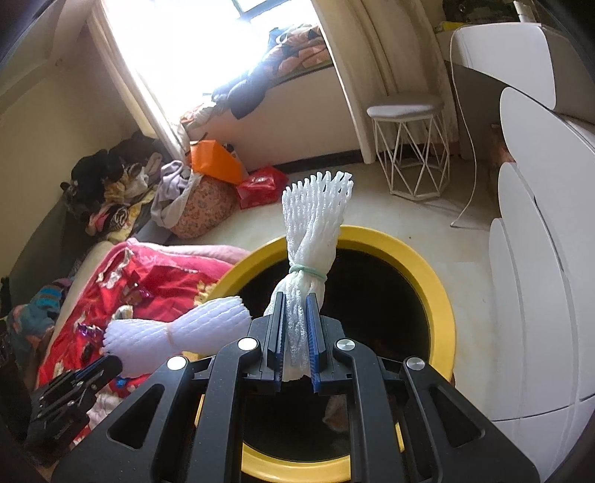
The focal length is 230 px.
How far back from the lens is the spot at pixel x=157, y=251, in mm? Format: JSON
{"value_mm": 499}
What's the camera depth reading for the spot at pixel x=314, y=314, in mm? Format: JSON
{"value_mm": 102}
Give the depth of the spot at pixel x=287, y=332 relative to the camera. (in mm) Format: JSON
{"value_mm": 113}
